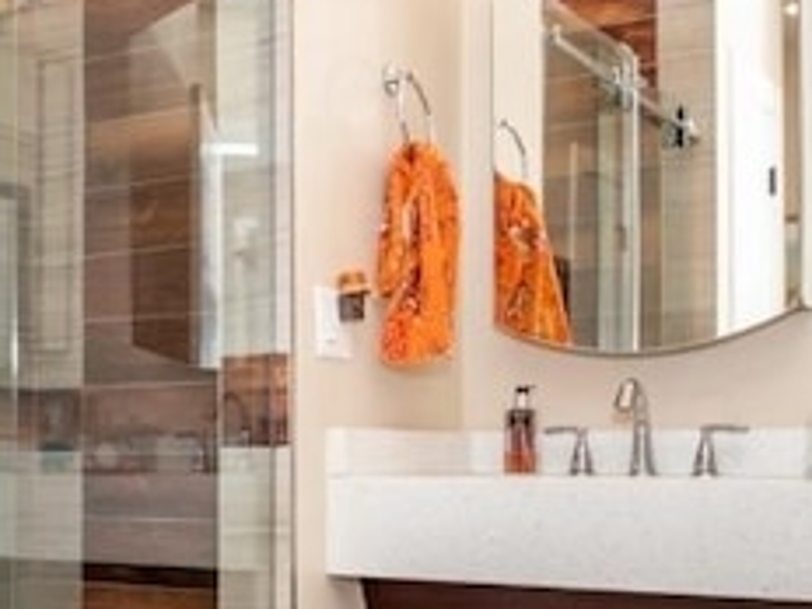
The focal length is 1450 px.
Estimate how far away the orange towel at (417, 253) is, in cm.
257.6
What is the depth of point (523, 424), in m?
2.69
